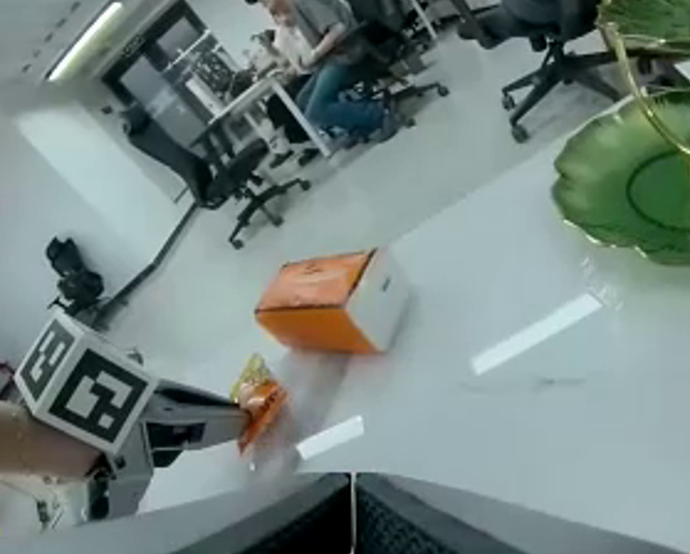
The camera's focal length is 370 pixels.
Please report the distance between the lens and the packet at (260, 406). I'd say 355 millimeters.
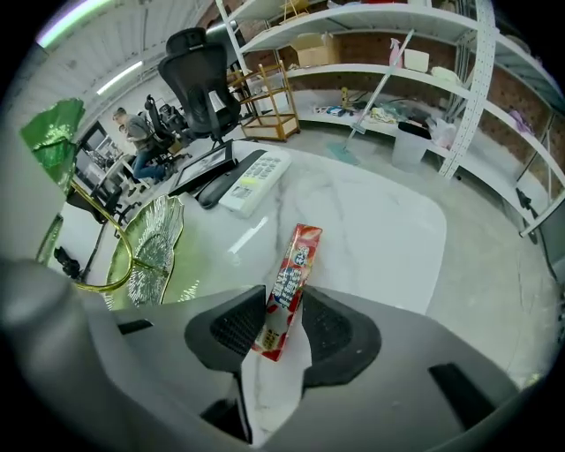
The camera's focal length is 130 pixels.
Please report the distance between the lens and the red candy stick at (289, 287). I'd say 104 millimeters.
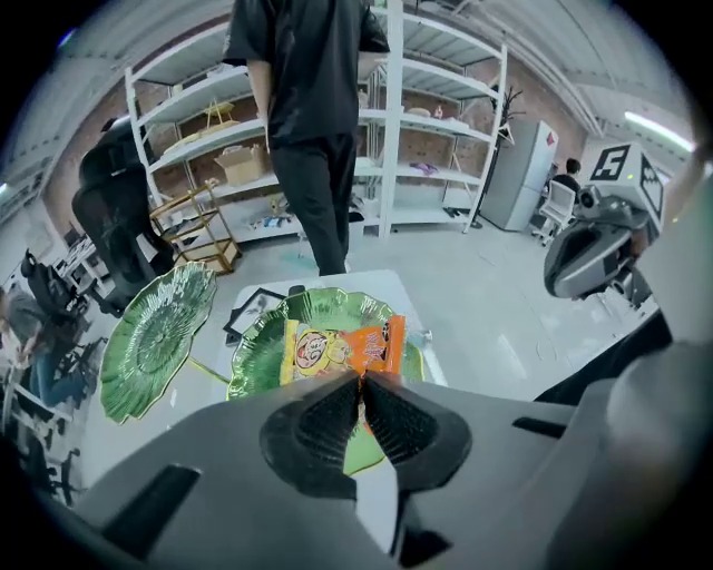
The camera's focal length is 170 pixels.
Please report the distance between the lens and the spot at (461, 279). I'd say 1141 millimeters.
